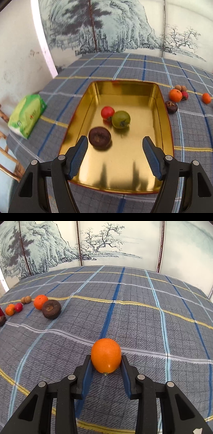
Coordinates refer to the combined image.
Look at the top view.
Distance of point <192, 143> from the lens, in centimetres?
15.1
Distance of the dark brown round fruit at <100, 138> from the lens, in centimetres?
17.4
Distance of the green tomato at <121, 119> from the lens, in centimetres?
19.0
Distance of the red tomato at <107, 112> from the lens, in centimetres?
21.3
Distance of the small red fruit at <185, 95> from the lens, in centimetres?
22.7
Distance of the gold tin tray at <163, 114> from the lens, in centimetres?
17.9
